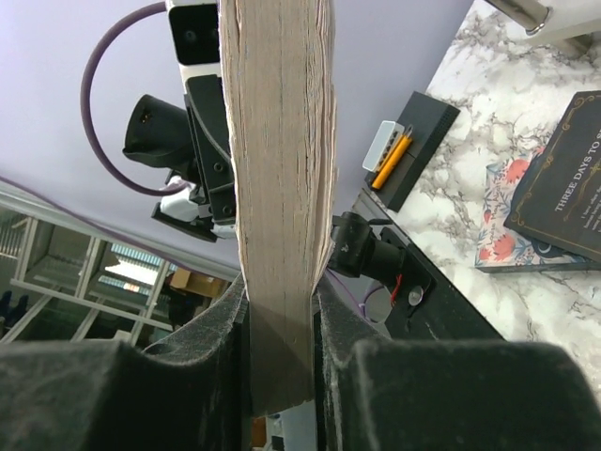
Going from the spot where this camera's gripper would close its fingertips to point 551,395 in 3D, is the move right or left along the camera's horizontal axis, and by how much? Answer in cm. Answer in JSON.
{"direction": "right", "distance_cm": 2.7}

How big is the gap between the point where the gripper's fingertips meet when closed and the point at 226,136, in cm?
12.4

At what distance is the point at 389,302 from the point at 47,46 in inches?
29.70

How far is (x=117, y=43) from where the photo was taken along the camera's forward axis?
671mm

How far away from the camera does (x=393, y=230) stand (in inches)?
25.79

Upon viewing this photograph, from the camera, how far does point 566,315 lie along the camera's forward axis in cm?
32.7

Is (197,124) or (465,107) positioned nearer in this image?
(197,124)

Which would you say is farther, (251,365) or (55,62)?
(55,62)

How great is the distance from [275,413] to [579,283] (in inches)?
13.16

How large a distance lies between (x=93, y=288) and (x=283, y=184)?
296.0 cm

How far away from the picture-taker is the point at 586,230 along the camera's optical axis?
301 mm

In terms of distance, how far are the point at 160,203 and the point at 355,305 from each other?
1.293 feet

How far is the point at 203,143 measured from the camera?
0.255m

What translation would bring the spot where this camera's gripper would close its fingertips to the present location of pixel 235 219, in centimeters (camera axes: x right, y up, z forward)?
(-4.0, 2.5, 10.1)

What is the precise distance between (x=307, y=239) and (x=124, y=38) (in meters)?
0.743

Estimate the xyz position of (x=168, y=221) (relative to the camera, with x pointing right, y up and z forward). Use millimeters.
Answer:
(-221, 11, 603)

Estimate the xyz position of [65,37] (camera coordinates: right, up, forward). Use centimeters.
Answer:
(-43.0, 34.5, 65.6)

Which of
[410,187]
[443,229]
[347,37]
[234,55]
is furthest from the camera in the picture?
[347,37]

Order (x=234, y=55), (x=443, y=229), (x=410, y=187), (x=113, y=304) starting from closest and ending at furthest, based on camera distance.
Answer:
(x=234, y=55) < (x=443, y=229) < (x=410, y=187) < (x=113, y=304)

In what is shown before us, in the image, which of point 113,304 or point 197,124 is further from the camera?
point 113,304

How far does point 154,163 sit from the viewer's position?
329 mm

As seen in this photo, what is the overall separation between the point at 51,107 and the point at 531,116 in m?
0.810

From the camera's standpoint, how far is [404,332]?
528 mm

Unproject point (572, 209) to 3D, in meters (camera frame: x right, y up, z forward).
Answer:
(0.236, 0.016, 0.318)

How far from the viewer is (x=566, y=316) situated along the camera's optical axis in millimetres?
327

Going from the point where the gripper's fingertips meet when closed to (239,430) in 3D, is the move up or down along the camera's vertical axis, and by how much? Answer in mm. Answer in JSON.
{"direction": "down", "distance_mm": 34}

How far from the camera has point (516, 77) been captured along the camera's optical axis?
1.642ft
